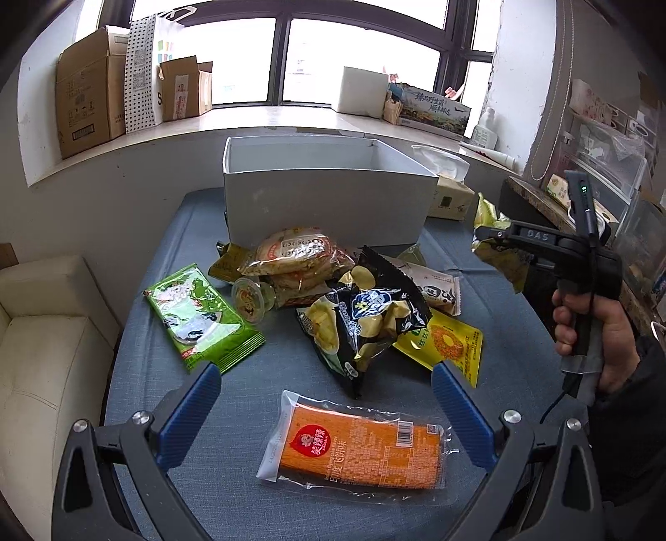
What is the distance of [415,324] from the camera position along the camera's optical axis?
0.20m

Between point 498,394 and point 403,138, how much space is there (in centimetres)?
52.6

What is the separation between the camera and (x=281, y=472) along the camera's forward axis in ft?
0.49

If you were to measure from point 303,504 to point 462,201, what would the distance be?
0.55 meters

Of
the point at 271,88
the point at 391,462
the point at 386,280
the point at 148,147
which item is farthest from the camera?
the point at 271,88

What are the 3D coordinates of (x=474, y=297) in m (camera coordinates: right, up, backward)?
(0.208, -0.013, -0.323)

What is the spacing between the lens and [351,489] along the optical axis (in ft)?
0.48

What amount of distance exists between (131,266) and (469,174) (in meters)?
0.94

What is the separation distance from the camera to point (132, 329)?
21.9cm

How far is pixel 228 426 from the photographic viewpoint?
0.17 meters

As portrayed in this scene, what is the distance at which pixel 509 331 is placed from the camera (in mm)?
284

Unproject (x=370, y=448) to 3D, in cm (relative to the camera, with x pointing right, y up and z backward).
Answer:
(3.1, -12.0, -16.3)

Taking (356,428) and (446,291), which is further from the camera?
(446,291)

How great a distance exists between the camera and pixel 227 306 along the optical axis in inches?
9.67

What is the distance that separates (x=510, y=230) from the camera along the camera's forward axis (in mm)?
196

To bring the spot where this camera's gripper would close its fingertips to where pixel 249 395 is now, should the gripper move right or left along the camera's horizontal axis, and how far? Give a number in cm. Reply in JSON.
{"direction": "left", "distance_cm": 6.7}

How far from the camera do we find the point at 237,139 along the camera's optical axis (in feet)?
1.21

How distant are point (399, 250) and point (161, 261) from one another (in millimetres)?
351

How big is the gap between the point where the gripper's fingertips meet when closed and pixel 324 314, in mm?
92

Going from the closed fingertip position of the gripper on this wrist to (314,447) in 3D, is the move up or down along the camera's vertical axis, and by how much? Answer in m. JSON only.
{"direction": "down", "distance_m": 0.082}

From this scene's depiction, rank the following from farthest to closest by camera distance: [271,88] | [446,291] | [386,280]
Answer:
1. [271,88]
2. [446,291]
3. [386,280]

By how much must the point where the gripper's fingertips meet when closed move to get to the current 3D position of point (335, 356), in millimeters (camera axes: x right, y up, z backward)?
(6, -21, -78)

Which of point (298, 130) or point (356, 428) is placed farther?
point (298, 130)

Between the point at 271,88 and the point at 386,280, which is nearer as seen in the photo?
the point at 386,280

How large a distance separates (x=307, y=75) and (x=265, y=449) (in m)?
1.13

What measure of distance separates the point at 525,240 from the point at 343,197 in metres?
0.21

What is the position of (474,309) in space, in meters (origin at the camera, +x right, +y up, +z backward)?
(0.196, -0.029, -0.305)
